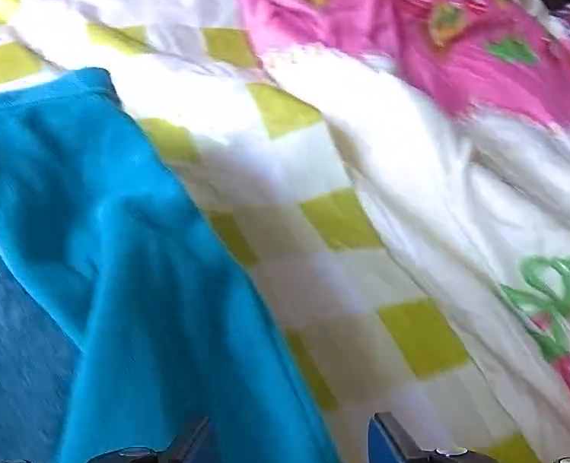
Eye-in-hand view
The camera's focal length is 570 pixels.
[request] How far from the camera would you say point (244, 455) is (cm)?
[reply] 20.2 centimetres.
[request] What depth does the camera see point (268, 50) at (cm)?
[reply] 50.7 centimetres.
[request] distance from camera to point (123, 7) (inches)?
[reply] 19.1 inches.
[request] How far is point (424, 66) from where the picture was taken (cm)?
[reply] 64.5 centimetres.
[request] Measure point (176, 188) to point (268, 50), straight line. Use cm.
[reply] 28.7 centimetres.
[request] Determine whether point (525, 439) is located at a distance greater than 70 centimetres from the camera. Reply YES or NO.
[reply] NO.
